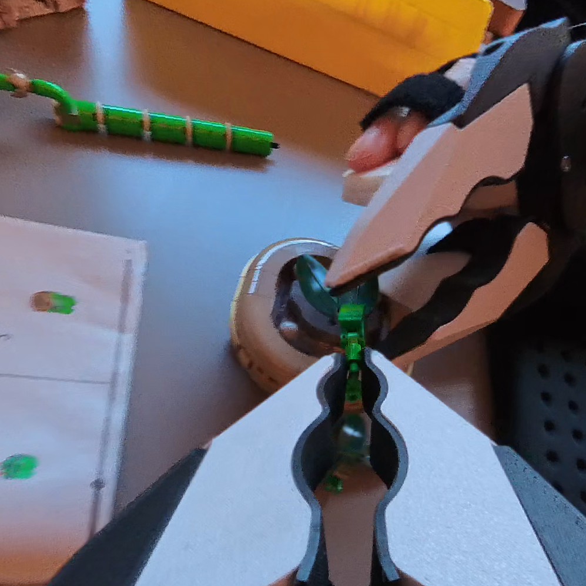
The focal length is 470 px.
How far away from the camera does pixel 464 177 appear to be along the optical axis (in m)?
0.163

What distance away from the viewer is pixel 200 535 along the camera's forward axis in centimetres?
7.3

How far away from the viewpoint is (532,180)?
19.8cm

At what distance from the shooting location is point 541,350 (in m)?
0.316

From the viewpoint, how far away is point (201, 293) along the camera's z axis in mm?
300

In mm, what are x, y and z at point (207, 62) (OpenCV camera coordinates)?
(-61, -170, 436)

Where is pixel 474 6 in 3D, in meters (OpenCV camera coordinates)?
(0.143, -0.210, 0.404)

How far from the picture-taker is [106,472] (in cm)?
22.3

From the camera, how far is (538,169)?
0.640 ft

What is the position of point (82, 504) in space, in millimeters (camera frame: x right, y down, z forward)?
(-94, 97, 212)

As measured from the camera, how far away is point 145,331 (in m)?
0.275

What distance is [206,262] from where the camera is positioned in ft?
1.033
